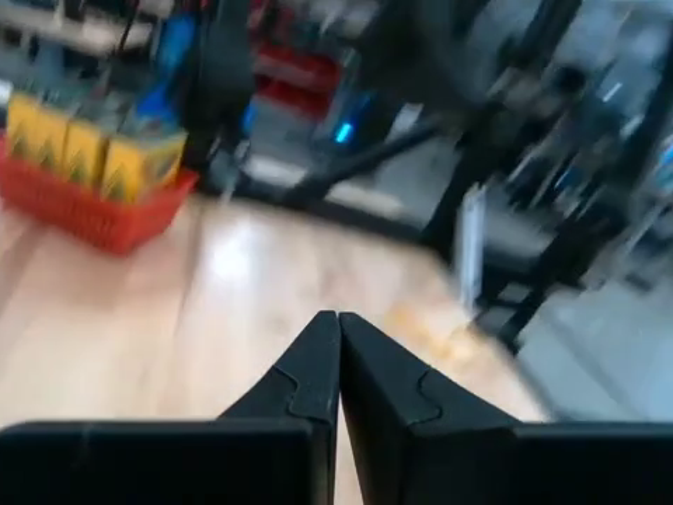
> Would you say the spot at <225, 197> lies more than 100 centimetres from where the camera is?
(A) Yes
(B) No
B
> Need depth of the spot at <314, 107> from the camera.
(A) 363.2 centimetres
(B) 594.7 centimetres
A
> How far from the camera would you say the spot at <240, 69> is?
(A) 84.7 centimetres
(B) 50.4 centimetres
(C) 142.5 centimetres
B
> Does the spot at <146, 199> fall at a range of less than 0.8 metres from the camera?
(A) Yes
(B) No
A
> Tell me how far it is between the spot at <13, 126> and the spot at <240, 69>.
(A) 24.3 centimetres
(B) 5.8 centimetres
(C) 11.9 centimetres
A
